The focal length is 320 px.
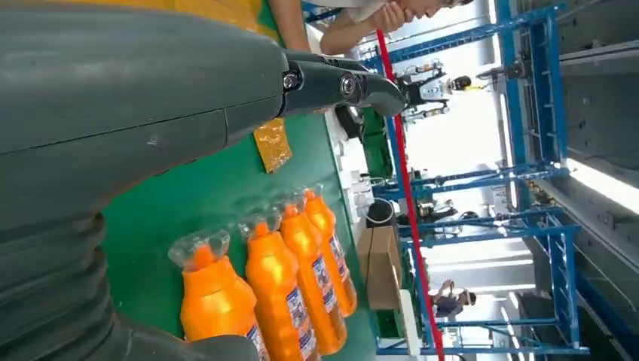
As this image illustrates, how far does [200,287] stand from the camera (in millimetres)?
324

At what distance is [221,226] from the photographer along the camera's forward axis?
43.3 cm

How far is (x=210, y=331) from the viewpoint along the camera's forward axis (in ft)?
1.045

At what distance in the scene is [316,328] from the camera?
0.556m

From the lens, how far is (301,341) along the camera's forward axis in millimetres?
449

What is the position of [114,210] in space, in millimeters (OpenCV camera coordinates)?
(-190, 25, 288)

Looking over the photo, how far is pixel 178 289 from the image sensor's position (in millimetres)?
344

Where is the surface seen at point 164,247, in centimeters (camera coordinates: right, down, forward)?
(-16.8, 6.8, 33.6)

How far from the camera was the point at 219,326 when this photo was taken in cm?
32.1

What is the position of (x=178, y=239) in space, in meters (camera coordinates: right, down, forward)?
(-0.157, 0.062, 0.345)

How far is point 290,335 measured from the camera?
1.429 ft

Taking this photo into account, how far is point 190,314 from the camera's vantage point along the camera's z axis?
32.2cm
